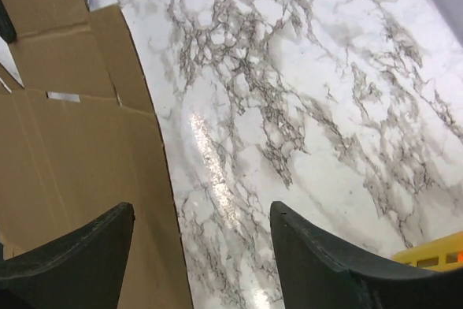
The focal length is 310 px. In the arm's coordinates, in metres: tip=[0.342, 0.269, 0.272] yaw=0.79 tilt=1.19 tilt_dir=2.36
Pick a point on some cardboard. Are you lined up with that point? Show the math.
Cardboard: at (57, 161)
Spot straight below the gripper: (210, 247)
Offset right in the image: about -0.104 m
Offset up in the image: about 0.045 m
Image right, in the arm's axes = (cos(yaw), sin(yaw)) = (cos(0.79), sin(0.79)) = (0.704, 0.710)
Image up, in the arm's axes = (-sin(yaw), cos(yaw)) = (-0.710, 0.704)
Move = offset right * image right + offset up * image up = -0.104 * (0.704, 0.710) + 0.045 * (-0.710, 0.704) = (-0.105, -0.042) m
Goal = tip + move = (0.342, 0.269) + (-0.105, -0.042) = (0.237, 0.227) m
Length of the move = sqrt((-0.105)^2 + (-0.042)^2) = 0.113 m
Lined up (within 0.02 m)? 0.113 >= 0.02, so no
